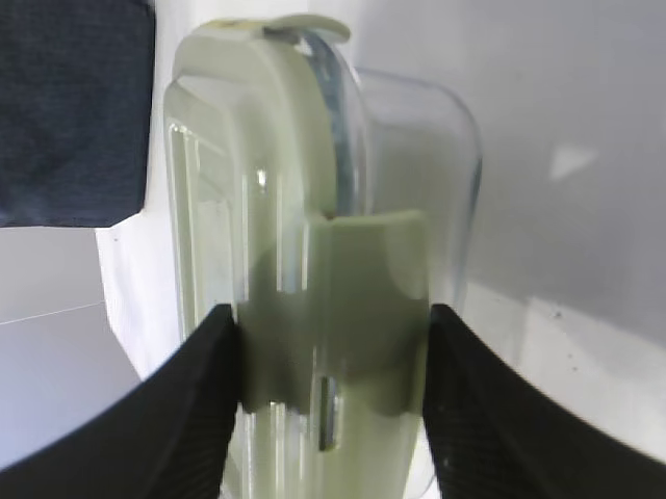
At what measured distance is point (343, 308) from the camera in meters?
0.094

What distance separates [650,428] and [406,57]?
11.8 centimetres

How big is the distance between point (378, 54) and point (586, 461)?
14.0cm

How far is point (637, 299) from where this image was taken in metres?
0.112

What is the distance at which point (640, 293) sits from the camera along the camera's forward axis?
0.111m

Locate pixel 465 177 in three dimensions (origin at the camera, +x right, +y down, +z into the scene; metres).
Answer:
(0.038, -0.015, 0.148)

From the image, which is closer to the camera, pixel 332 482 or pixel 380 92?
pixel 332 482

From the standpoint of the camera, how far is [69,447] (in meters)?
0.066

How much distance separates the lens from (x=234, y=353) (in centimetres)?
10.5

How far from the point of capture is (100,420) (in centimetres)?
7.4

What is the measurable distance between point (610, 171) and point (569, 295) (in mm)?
32

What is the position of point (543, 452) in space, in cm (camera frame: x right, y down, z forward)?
(2.6, 2.8, 6.5)

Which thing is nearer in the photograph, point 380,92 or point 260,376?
point 260,376

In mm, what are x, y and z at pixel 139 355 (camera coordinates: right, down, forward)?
(-244, 155, 641)

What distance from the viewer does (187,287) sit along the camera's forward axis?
0.167 meters

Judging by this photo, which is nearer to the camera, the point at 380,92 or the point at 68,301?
the point at 380,92

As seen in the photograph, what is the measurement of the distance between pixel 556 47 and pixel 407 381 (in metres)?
0.082

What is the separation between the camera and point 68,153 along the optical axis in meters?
0.398

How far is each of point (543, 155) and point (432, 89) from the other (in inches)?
1.67

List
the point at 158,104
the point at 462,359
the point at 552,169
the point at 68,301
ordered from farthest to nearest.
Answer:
the point at 68,301
the point at 158,104
the point at 552,169
the point at 462,359

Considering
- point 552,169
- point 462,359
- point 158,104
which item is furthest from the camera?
point 158,104

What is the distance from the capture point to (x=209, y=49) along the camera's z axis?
0.123 metres
